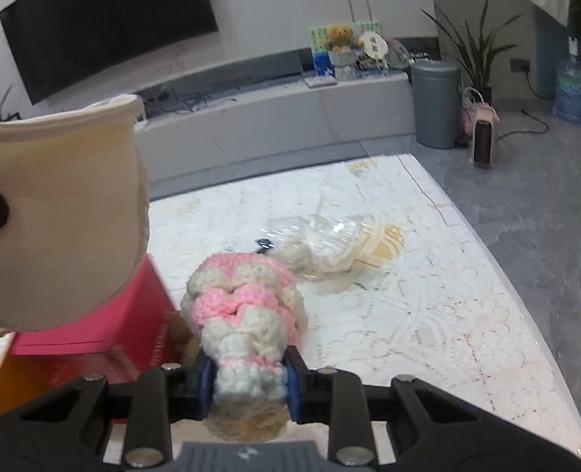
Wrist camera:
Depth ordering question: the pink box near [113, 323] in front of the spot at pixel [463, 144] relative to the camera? yes
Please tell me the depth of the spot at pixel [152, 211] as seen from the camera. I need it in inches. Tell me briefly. 24.8 inches, roughly.
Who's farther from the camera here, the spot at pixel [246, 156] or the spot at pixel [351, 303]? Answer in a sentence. I think the spot at pixel [246, 156].
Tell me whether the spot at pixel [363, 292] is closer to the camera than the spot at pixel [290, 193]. yes
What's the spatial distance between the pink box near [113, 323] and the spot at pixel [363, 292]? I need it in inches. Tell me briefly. Around 9.9 inches, point to point.
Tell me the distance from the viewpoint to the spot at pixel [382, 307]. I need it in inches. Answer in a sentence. It's 13.9 inches away.
